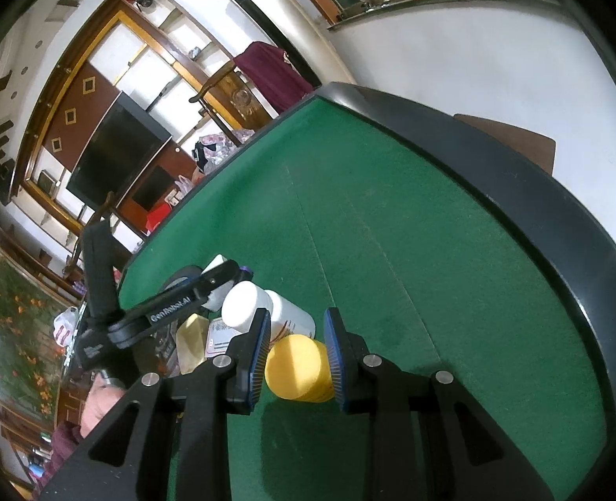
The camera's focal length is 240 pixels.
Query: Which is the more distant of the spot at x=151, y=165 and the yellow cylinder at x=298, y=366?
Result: The spot at x=151, y=165
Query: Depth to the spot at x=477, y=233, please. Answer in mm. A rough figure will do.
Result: 134 mm
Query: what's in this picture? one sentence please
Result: a black gripper is over a green table with a yellow round object between its fingers, next to white bottles and other small items, with another gripper held by a hand on the left and a room with shelves and a tv behind.
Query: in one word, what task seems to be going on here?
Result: grasping
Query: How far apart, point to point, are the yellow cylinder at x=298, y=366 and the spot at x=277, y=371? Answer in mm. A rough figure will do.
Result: 14 mm
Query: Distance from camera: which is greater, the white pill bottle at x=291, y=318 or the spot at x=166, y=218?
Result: The spot at x=166, y=218
